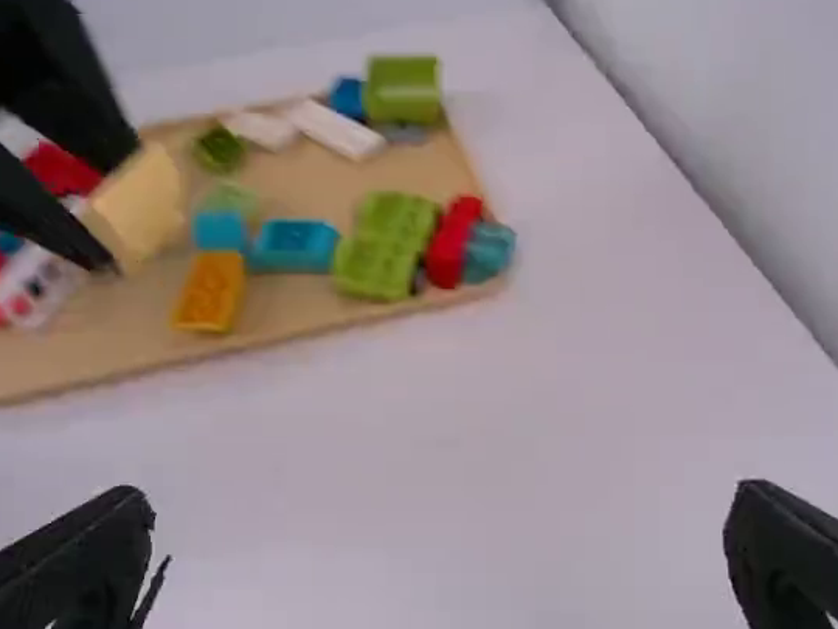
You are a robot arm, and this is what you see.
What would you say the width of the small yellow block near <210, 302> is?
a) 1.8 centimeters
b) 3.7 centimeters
b
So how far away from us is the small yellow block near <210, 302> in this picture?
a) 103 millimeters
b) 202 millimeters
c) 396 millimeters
c
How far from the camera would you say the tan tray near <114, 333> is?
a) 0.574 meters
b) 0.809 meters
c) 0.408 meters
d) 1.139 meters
c
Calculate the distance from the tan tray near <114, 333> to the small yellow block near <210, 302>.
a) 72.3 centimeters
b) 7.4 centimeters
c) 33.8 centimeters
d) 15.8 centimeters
b
